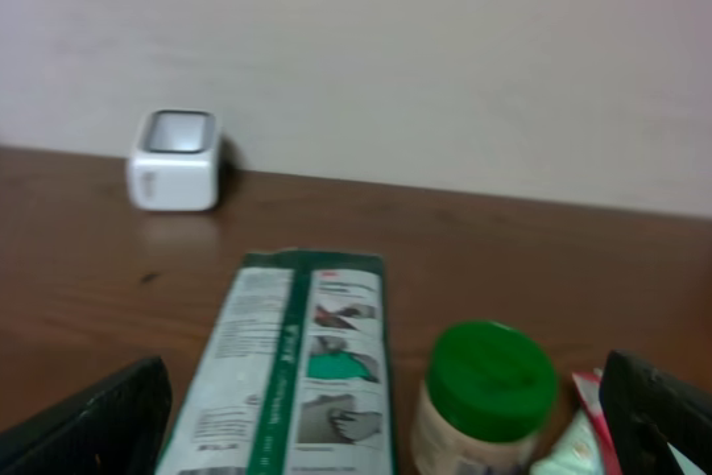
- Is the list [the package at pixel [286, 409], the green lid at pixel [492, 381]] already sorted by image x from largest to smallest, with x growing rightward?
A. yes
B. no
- B
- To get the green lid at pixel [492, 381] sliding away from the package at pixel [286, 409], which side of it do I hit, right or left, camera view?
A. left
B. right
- A
